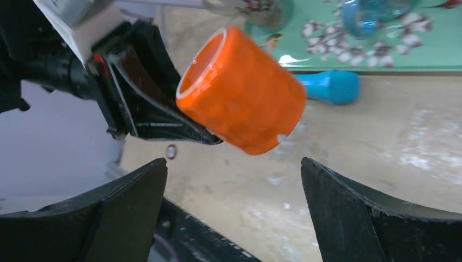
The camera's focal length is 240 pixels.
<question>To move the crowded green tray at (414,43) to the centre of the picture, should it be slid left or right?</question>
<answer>left</answer>
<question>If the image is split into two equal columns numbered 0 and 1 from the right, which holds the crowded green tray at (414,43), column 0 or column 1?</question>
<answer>column 0</answer>
